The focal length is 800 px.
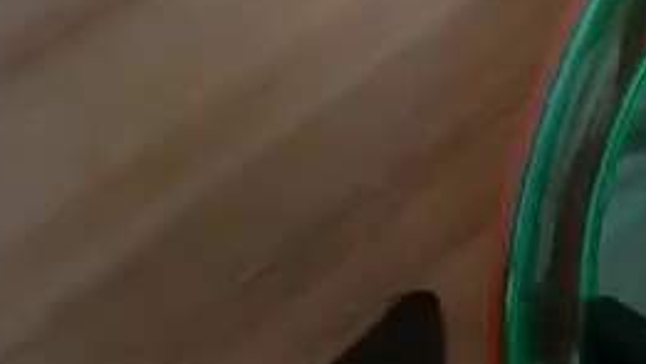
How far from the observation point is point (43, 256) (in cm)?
8.7

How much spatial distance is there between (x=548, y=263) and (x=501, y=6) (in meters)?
0.032

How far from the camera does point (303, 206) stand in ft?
0.304

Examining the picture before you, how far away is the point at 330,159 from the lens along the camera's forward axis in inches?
3.63

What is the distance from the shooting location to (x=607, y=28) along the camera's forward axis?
0.094 m

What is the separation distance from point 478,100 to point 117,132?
0.133 ft

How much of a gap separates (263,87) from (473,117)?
0.082 feet

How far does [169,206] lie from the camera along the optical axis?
0.089 metres

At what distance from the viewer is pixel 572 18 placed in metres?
0.094

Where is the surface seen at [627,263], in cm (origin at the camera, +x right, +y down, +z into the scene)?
(4.0, 1.1, 10.0)

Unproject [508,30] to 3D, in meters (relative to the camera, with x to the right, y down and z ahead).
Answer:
(0.022, -0.018, 0.094)

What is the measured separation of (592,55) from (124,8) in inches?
2.09

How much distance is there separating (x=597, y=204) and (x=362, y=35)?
0.119ft

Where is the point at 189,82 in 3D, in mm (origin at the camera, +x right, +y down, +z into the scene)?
(-13, -10, 87)

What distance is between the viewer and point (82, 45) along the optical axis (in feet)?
0.275

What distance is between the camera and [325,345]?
0.097m

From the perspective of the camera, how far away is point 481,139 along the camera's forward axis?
95 millimetres
